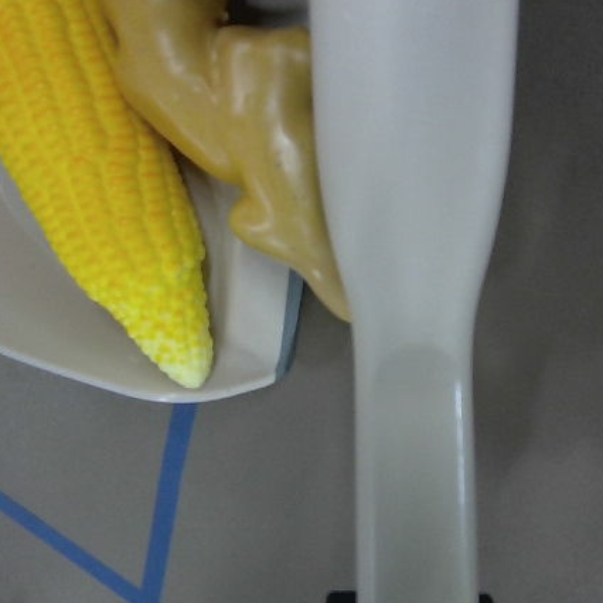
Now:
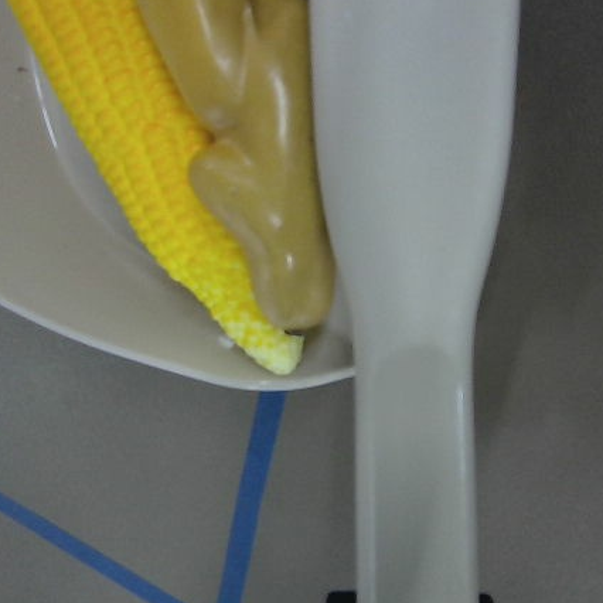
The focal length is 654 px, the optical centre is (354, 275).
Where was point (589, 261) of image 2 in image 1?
hidden
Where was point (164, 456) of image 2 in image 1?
[91, 455]
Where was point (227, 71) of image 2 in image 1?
moved
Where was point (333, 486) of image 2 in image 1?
[239, 491]
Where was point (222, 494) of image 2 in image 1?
[142, 494]
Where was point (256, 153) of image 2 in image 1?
moved
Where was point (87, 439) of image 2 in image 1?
[23, 435]
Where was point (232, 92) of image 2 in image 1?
moved
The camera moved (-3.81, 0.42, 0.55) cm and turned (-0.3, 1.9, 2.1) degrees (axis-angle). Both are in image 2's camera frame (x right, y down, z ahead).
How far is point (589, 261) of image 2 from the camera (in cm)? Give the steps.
Match in image 1: hidden, so can't triangulate
Depth by eye ≈ 17.5 cm
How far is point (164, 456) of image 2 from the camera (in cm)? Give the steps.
Match in image 1: (91, 455)
Lens distortion: small
With the camera's turn undone = (91, 455) rotated by (0.3, -1.9, -2.1) degrees = (73, 464)
Shift in x = 73 - 164 = -91 px
Pixels from centre = 73 - 354 = -281 px
Depth = (focal length * move right - pixels from centre * move ahead) / shift = (654 * (-3.81) - (-281) * 0.55) / (-91) = (-2491.74 - (-154.55)) / (-91) = -2337.19 / (-91) = 25.7 cm
